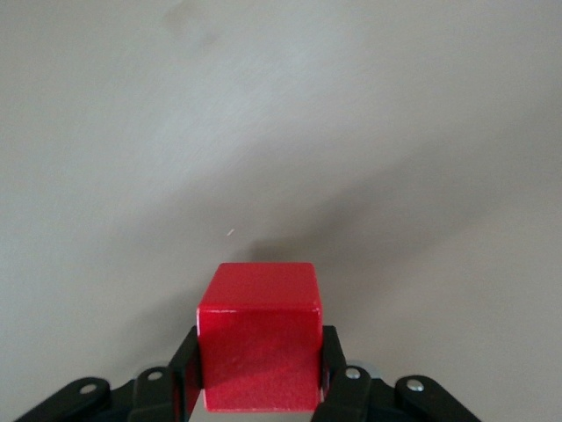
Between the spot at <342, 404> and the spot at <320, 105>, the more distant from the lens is the spot at <320, 105>.
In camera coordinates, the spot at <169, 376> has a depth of 11.5 cm.
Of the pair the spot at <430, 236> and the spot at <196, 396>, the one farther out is the spot at <430, 236>.
